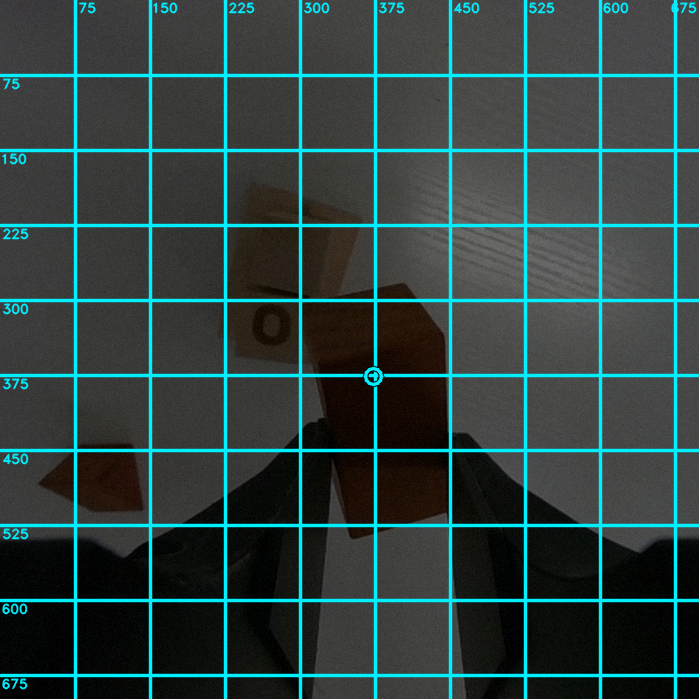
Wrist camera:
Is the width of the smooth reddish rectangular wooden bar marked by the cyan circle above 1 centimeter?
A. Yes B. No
A

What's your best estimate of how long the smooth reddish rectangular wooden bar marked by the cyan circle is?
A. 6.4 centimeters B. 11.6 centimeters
A

